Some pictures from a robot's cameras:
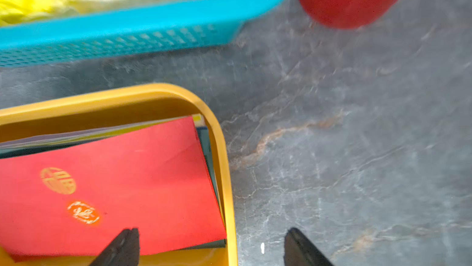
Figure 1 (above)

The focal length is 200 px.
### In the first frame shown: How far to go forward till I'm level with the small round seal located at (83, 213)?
Along where the gripper points, the separation between its tips and the small round seal located at (83, 213) is 5.4 centimeters.

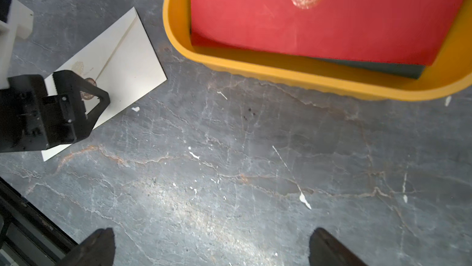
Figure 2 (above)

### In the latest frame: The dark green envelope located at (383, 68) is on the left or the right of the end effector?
For alignment with the dark green envelope located at (383, 68), the direction of travel is right.

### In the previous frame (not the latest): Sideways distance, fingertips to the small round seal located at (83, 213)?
The side-to-side move that centers the gripper on the small round seal located at (83, 213) is 10.4 centimeters to the left.

